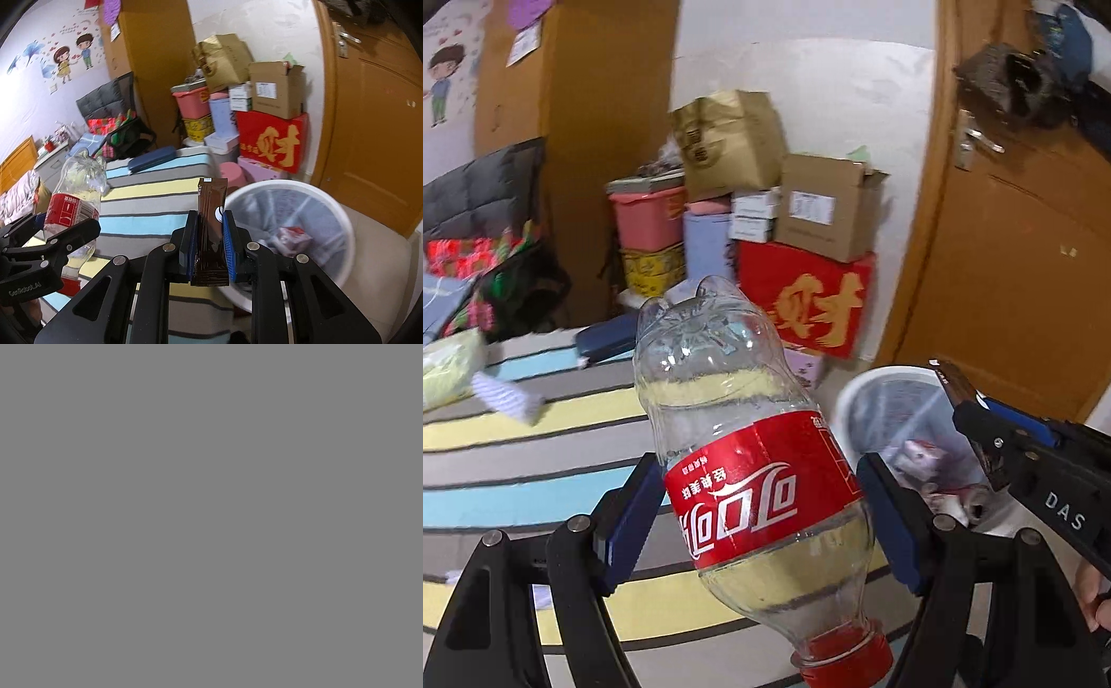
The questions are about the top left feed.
**Question:** Estimate the camera's range to the striped worktop at pixel (x=158, y=196). (Unit: cm) No need to be exact. Spell it out.
**Answer:** thirty-three centimetres

**Question:** Next, the distance between the white round plastic bin at pixel (x=341, y=211) and the striped worktop at pixel (x=158, y=196). (Unit: cm) No need to be exact. Spell it out.
**Answer:** thirty-five centimetres

**Question:** Say the depth of the brown glossy foil sachet at pixel (x=213, y=200). (Unit: cm) No need to be exact. Spell it out.
**Answer:** twelve centimetres

**Question:** Roughly how far is the spot at pixel (x=213, y=78) from the brown glossy foil sachet at pixel (x=213, y=200) in the actual scene? (Unit: cm) No need to be exact. Spell it out.
**Answer:** eighty-seven centimetres

**Question:** I want to know how far the spot at pixel (x=71, y=216) is from the spot at pixel (x=324, y=155). (Unit: cm) No need to be exact. Spell it out.
**Answer:** ninety-eight centimetres

